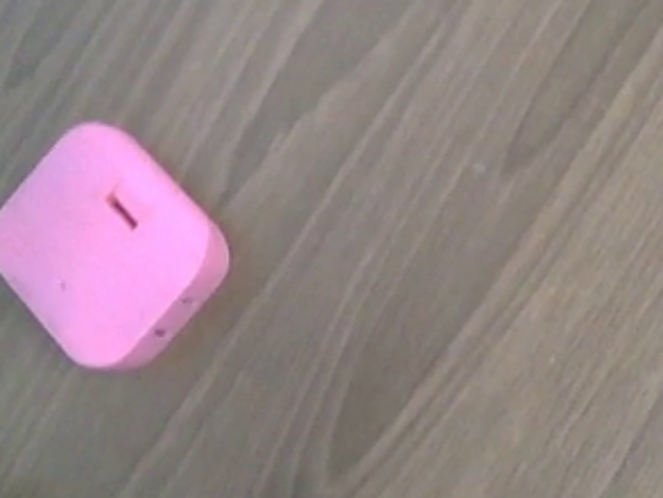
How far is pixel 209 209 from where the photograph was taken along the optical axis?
10.89 inches

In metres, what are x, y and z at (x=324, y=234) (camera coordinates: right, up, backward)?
(-0.001, 0.004, -0.262)

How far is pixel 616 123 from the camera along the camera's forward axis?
0.236 meters

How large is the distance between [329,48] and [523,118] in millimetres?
64

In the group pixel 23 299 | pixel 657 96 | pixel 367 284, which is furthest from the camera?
pixel 23 299

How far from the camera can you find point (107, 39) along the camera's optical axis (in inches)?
11.80

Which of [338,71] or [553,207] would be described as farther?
[338,71]

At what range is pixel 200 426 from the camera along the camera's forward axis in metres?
0.267

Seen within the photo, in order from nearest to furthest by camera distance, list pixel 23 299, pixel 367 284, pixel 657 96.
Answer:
pixel 657 96, pixel 367 284, pixel 23 299

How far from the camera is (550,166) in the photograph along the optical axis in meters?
0.241

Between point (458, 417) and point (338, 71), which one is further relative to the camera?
point (338, 71)

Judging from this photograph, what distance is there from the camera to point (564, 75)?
24.3 centimetres

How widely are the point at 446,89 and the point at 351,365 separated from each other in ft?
0.274

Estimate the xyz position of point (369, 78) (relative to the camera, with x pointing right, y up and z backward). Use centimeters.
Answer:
(1.2, 5.0, -26.4)

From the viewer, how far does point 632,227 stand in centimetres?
23.0

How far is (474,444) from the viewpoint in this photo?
0.237m

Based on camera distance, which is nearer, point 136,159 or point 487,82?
point 487,82

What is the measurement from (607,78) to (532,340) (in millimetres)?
75

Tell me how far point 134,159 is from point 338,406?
9.5 cm

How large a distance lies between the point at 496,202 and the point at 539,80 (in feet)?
0.120

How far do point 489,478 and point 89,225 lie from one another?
0.450 feet

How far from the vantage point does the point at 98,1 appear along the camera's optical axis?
0.303 m

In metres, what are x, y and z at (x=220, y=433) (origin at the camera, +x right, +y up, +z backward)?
(-0.032, -0.054, -0.264)
